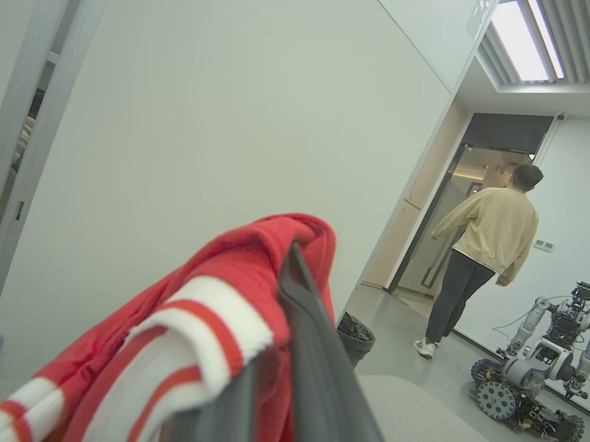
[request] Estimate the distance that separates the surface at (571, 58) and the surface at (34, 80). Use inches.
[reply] around 160.0in
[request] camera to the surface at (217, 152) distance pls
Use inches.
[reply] around 26.0in
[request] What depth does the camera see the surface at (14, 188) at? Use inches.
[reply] around 18.3in
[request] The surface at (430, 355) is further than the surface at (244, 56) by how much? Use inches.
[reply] around 77.5in
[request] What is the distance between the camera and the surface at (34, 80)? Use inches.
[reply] around 17.3in
